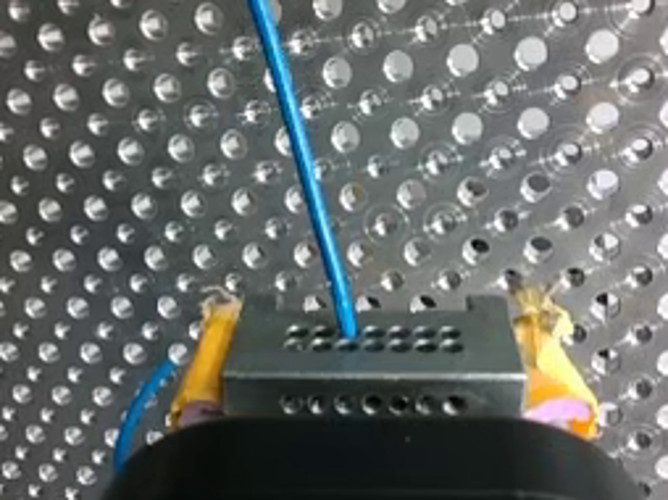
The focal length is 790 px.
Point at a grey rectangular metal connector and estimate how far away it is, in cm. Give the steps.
Location: (429, 364)
Edges: (230, 356), (519, 356)
Apparent size = 519 - 230 = 289 px
Actual size ≈ 4.0 cm
Depth = focal length * actual size / apparent size = 790 * 4.0 / 289 = 10.9 cm
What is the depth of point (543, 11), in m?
0.247
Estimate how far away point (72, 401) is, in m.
0.362
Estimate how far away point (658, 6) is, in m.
0.238
